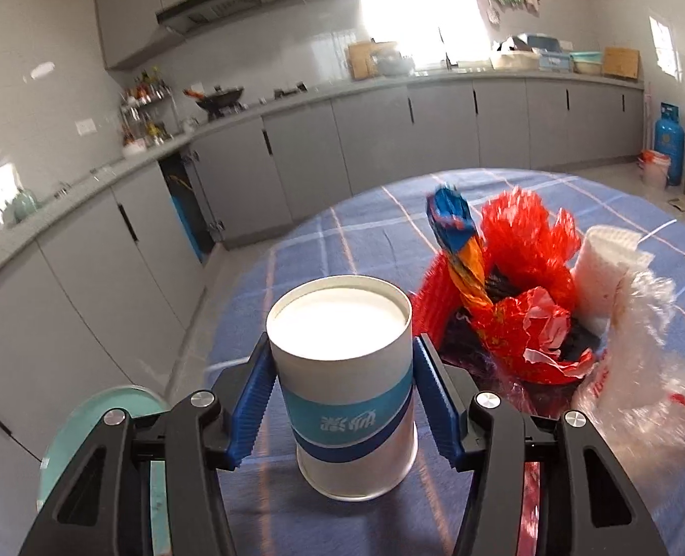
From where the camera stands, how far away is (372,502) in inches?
5.11

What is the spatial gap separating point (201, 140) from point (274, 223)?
2.177 ft

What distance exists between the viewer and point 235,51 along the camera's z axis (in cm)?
164.2

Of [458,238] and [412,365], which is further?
[458,238]

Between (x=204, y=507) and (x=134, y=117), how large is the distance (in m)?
2.34

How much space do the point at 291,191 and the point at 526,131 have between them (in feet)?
5.21

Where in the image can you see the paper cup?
(343, 386)

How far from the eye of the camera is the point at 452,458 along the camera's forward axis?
0.07 meters

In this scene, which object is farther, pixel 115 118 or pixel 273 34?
pixel 273 34

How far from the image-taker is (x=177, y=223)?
4.113ft

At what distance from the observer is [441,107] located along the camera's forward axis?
153.7 cm

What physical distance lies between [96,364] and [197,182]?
1282mm

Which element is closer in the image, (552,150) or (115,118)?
(115,118)

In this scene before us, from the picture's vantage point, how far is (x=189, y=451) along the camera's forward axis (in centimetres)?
5.6

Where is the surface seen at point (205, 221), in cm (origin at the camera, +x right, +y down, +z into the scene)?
(-82.9, -33.9, 174.8)

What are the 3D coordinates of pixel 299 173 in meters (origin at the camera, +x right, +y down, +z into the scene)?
(-0.245, -0.584, 1.680)

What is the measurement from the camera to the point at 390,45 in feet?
5.48

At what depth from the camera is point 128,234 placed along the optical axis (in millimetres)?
877
